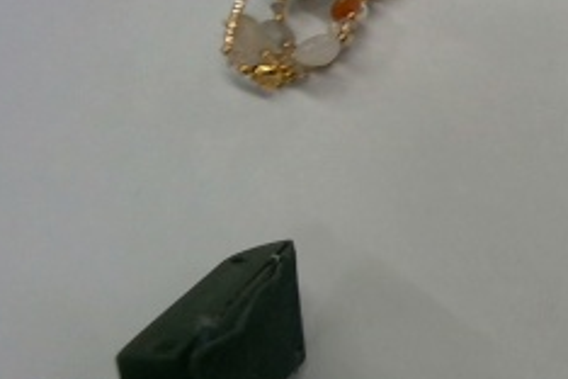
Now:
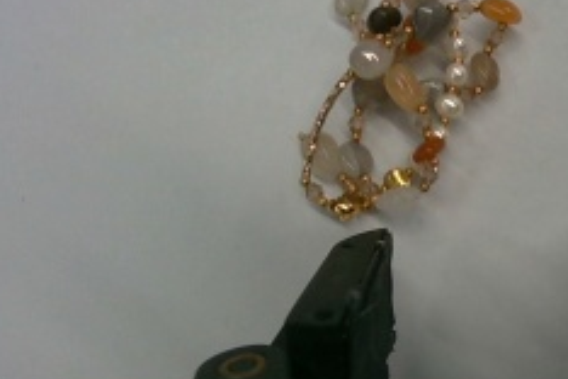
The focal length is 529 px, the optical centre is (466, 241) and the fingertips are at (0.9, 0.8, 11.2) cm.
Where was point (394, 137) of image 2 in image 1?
[316, 26]
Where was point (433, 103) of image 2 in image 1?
out of view
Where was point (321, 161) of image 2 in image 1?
[243, 38]
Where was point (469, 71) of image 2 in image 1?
out of view
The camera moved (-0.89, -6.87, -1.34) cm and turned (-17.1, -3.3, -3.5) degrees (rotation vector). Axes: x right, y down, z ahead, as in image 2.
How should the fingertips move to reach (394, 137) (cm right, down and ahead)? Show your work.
In image 1: (316, 26)
Lens distortion: small
With the camera's turn undone = (316, 26) rotated by (17.1, 3.3, 3.5) degrees = (344, -195)
Parallax in y = -195 - 137 = -332 px
Pixels from centre = -195 - 241 = -436 px
Depth = (focal length × move down - pixels from centre × move ahead) / parallax = (529 × (-6.87) - (-436) × (-1.34)) / (-332) = (-3634.23 - 584.24) / (-332) = -4218.47 / (-332) = 12.7 cm
Right of the camera = (x - centre x) × depth / focal length = (394 - 466) × 12.7 / 529 = -1.7 cm
Down from the camera = (y - centre y) × depth / focal length = (137 - 241) × 12.7 / 529 = -2.5 cm
Offset = (right, down, depth) - fingertips = (-1.7, -2.5, 12.7) - (0.9, 0.8, 11.2) = (-2.6, -3.3, 1.5) cm
Would the fingertips close on that exact spot? no
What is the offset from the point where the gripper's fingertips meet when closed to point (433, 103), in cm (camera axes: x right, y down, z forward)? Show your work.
In image 1: out of view, so can't triangulate
Depth ≈ 11.8 cm
Right of the camera = (x - centre x) × depth / focal length = (433 - 466) × 11.8 / 529 = -0.7 cm
Down from the camera = (y - centre y) × depth / focal length = (103 - 241) × 11.8 / 529 = -3.1 cm
Offset = (right, down, depth) - fingertips = (-0.7, -3.1, 11.8) - (0.9, 0.8, 11.2) = (-1.6, -3.9, 0.6) cm
Would the fingertips close on that exact spot? no
